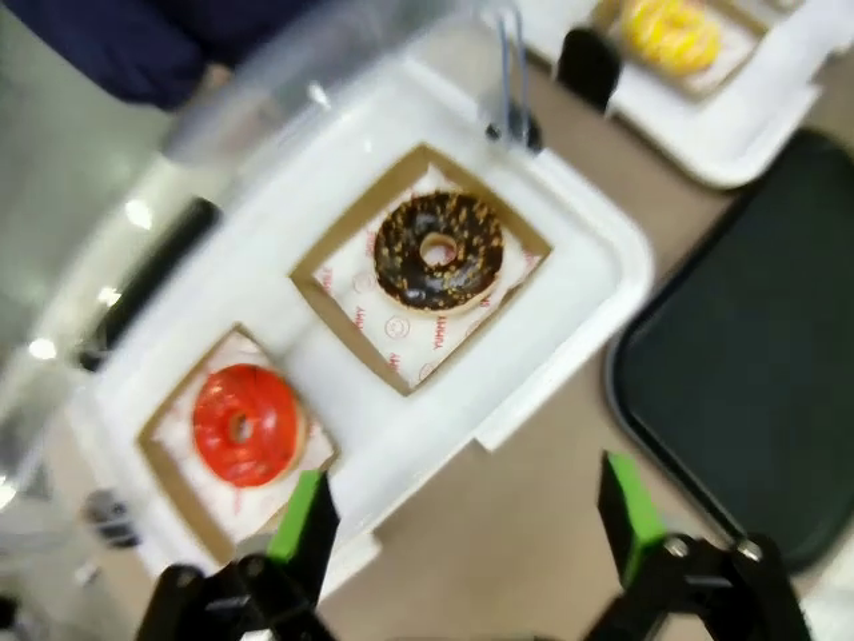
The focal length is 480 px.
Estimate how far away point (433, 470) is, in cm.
31.8
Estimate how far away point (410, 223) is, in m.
0.335
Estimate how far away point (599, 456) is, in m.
0.315
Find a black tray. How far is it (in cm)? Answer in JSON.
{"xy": [730, 373], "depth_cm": 30.7}
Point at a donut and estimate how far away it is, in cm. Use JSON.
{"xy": [451, 219], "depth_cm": 33.0}
